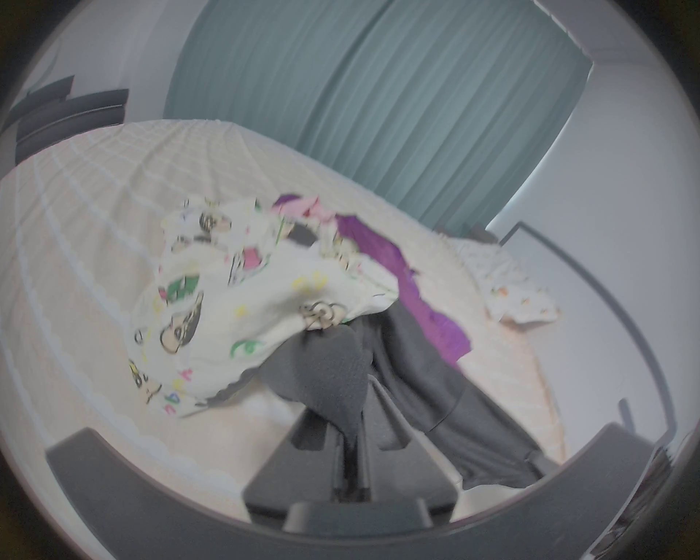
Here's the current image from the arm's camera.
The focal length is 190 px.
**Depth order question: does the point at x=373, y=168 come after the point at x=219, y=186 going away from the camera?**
yes

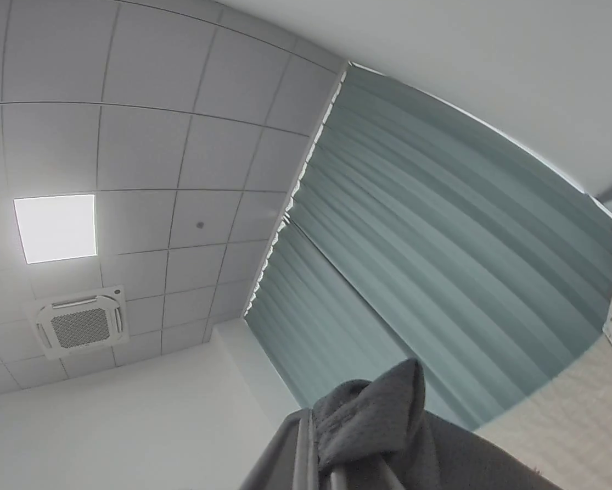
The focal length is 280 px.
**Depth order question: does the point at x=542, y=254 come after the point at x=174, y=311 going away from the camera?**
no

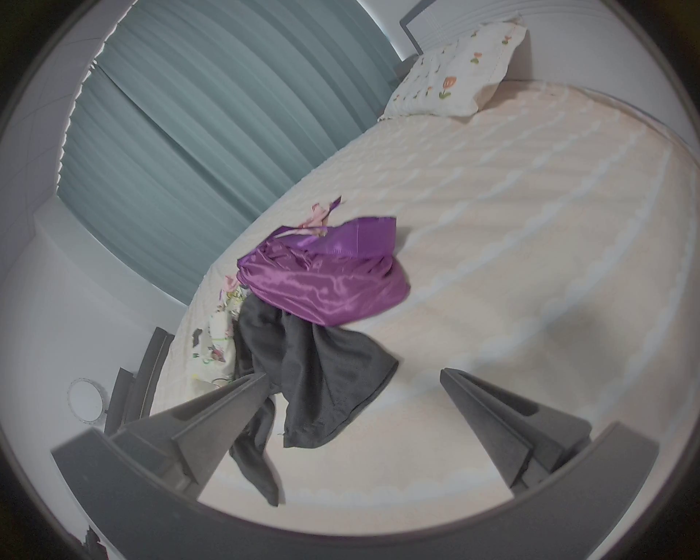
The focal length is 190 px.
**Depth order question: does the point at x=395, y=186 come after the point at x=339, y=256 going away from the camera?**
yes

